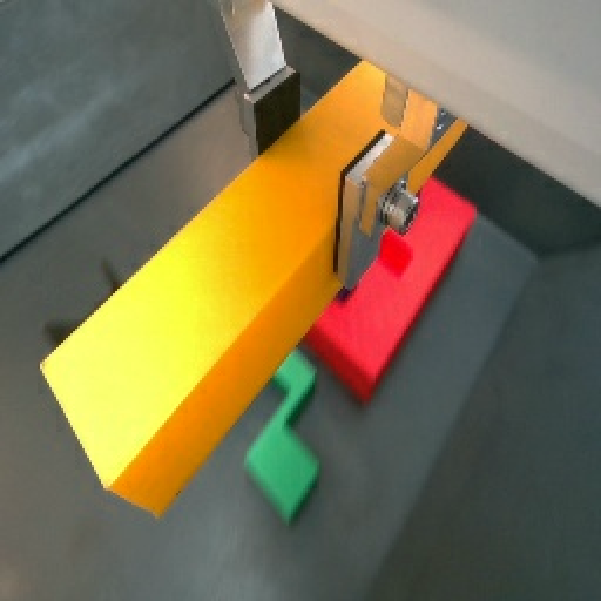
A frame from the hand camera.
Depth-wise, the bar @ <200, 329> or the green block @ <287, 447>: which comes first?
bar

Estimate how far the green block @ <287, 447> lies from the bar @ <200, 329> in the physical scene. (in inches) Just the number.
10.5

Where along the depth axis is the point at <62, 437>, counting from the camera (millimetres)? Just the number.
395

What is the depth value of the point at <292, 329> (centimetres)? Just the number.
14.3

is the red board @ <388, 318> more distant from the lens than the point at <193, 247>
Yep

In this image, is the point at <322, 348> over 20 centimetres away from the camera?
Yep

